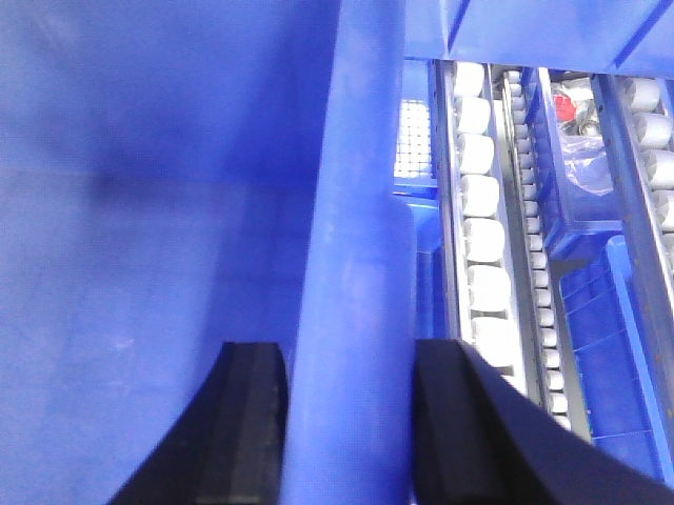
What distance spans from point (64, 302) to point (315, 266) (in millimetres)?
218

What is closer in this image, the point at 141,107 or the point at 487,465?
the point at 487,465

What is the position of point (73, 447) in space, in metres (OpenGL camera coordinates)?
(-0.125, -0.102, -0.248)

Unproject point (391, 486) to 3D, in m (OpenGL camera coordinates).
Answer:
(0.010, -0.046, -0.095)

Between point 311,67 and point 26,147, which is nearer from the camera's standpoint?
point 311,67

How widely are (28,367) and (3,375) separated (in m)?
0.045

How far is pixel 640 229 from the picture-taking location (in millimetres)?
406

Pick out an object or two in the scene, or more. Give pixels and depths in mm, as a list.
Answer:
- blue bin (159, 210): 308 mm

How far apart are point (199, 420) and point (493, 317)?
295mm

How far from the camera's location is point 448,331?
38.0 centimetres

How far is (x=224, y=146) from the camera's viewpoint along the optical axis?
0.282 m

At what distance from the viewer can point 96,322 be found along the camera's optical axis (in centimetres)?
27.3

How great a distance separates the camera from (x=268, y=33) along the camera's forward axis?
0.213 metres

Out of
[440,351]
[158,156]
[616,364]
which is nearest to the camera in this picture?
[440,351]

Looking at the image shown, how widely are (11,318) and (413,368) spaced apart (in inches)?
10.05

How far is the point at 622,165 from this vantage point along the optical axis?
438mm

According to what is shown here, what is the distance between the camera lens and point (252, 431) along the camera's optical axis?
0.279 feet

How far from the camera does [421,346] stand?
0.350 feet
